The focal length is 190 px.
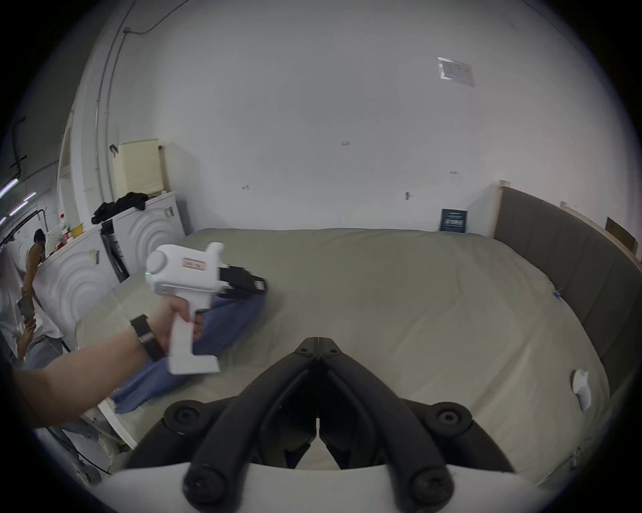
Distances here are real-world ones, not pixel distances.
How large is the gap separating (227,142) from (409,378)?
1.430m

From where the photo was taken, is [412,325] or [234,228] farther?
[234,228]

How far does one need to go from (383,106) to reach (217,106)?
1.045 m

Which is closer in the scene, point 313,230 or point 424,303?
point 424,303

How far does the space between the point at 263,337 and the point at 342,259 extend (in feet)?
1.379

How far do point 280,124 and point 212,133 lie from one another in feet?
1.687

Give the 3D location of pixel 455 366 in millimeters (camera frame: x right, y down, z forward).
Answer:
(276, 226, 284)

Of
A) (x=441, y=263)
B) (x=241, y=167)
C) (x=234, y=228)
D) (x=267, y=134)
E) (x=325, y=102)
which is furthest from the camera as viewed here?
(x=234, y=228)

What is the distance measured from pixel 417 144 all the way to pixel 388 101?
0.277 m

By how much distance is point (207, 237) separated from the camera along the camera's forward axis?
1.061m

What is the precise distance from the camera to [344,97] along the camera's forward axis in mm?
770

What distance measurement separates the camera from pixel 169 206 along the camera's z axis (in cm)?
106.7

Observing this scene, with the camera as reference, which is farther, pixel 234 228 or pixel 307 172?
pixel 234 228

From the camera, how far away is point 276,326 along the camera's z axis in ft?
1.446

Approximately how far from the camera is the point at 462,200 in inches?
34.67

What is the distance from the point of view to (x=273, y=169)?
103.3 centimetres

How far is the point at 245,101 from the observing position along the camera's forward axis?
0.846 m

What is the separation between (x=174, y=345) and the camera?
0.687ft

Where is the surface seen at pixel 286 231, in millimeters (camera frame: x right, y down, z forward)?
(-199, -148, 1072)

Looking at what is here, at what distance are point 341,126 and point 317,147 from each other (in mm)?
174

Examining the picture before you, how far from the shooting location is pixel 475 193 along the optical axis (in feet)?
2.744

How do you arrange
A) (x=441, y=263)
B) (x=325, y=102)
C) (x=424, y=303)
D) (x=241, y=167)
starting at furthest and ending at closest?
(x=241, y=167) > (x=325, y=102) > (x=441, y=263) > (x=424, y=303)

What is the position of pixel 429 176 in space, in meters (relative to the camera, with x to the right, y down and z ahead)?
(0.597, -0.443, 0.875)
